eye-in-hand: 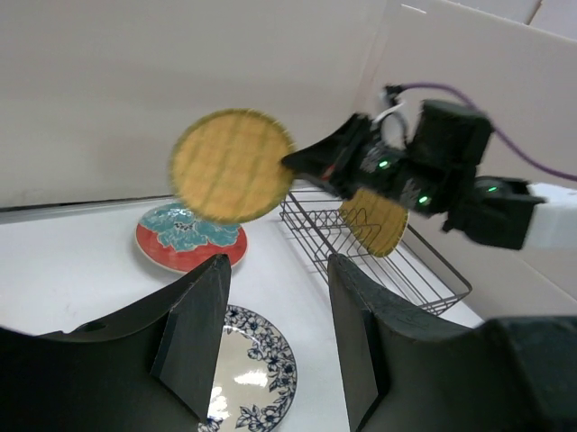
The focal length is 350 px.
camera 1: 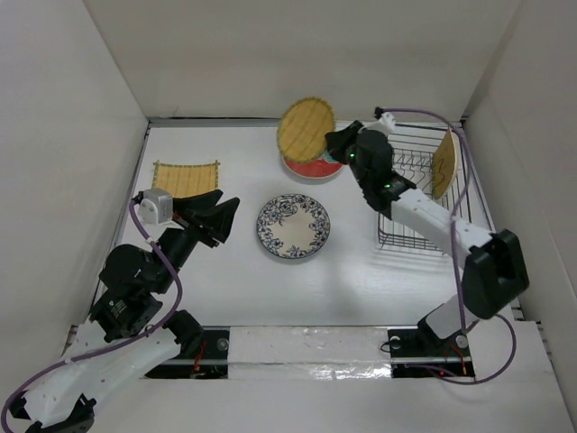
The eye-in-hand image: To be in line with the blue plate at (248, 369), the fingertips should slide 6 cm left.
